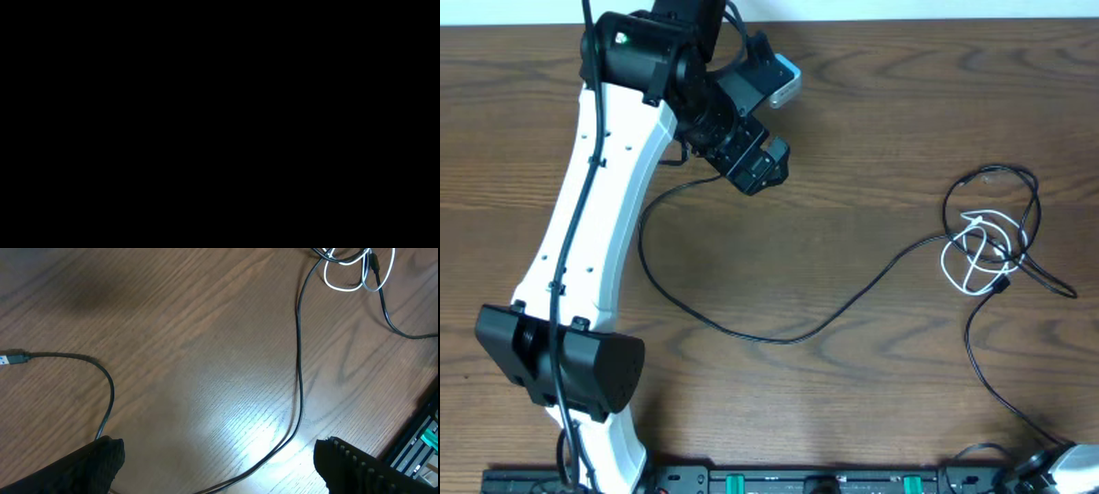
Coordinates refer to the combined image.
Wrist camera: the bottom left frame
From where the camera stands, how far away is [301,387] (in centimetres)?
36.5

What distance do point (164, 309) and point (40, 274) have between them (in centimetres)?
16.7

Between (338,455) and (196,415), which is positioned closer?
(338,455)

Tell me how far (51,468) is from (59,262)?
33.6 centimetres

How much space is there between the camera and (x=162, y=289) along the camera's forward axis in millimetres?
321

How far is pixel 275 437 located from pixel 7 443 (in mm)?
385

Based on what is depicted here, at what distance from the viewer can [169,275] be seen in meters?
0.322

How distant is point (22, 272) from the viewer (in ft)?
0.954

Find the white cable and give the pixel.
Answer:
(364, 272)

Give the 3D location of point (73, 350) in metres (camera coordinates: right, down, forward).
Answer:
(-0.205, -0.029, 0.306)

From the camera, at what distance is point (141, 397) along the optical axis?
1.063 ft

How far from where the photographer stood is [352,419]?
386 millimetres

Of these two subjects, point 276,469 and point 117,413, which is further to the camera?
point 276,469

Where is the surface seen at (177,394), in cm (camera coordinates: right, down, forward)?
(-6.4, 3.5, 33.3)

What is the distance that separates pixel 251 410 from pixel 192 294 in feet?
0.655

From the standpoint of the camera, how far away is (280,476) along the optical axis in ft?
1.209

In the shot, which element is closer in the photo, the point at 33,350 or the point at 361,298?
the point at 33,350

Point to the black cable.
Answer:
(299, 350)

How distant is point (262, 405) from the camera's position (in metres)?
0.356
